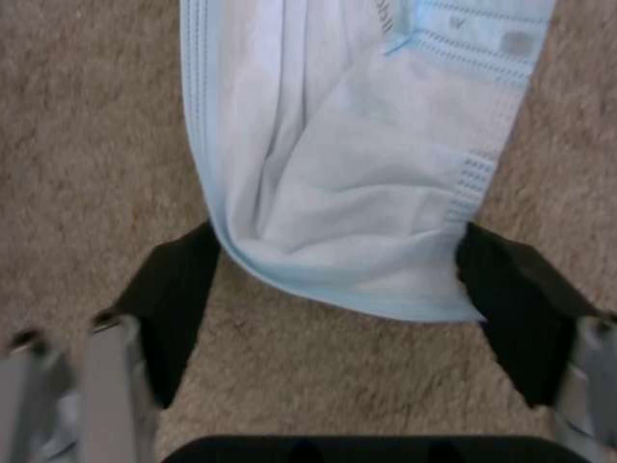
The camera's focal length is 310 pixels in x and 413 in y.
Input: Compute the depth of point 472,419 in camera coordinates. Measure in cm. Roughly is fine. Answer in JSON.
Output: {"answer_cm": 13}
Input: depth of point 149,106
Measure in cm. Roughly is fine. Answer in JSON.
Output: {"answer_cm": 13}
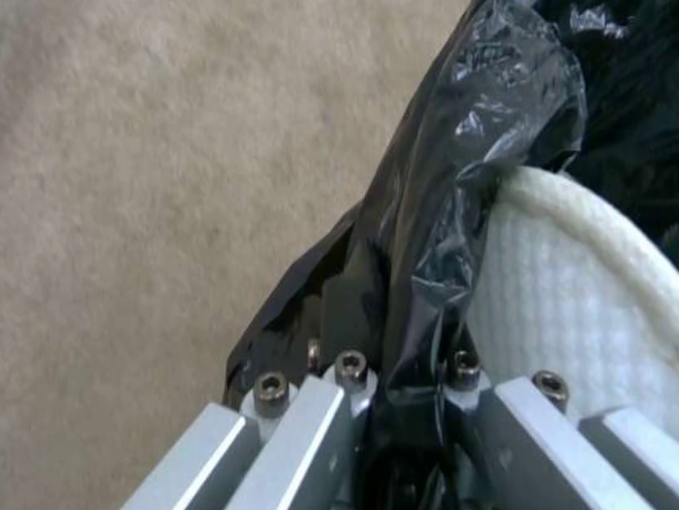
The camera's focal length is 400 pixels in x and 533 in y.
Input: Compute the depth of point 111,426 in camera coordinates. Measure in cm. Roughly is fine. Answer in JSON.
Output: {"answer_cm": 39}
Input: depth of point 128,233
Measure in cm. Roughly is fine. Answer in JSON.
Output: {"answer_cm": 46}
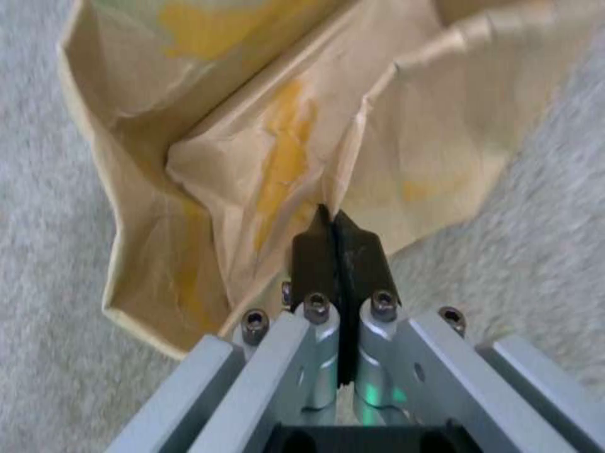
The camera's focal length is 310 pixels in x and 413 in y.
Input: Compute the depth of point 62,230 in camera coordinates. Measure in cm. Roughly is fine. Answer in JSON.
Output: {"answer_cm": 20}
Input: depth of point 466,198
Measure in cm. Roughly is fine. Answer in JSON.
Output: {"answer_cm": 15}
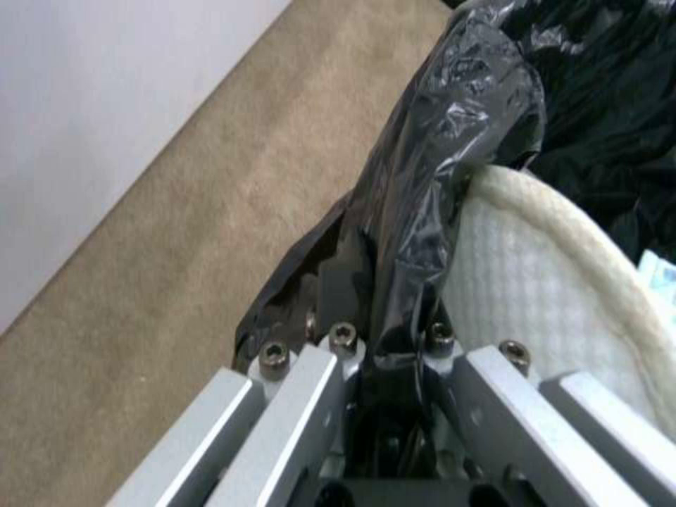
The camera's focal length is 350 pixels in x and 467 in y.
Input: Compute the depth of point 271,63 in camera coordinates. Measure in cm. Roughly is fine. Answer in JSON.
Output: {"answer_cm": 77}
Input: depth of point 371,33
Measure in cm. Roughly is fine. Answer in JSON.
Output: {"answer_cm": 95}
